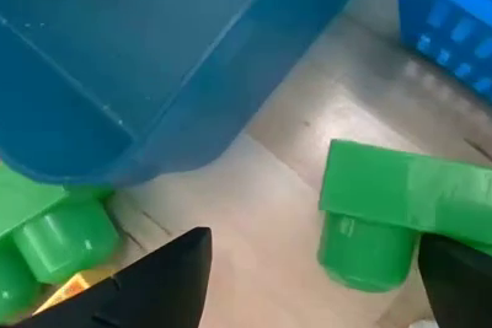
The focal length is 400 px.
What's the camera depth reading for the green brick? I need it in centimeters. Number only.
9.9
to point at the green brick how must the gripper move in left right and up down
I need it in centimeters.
right by 3.0, then up by 1.4
